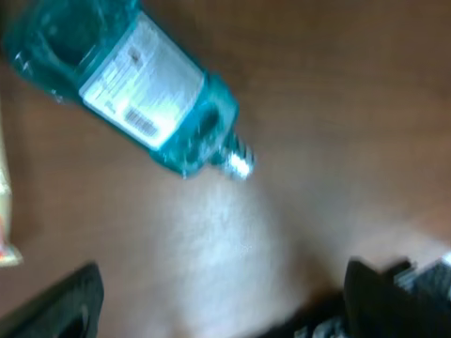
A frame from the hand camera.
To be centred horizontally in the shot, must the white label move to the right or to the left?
right
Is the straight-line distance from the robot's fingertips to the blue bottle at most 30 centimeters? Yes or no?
yes
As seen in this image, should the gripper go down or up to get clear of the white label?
down
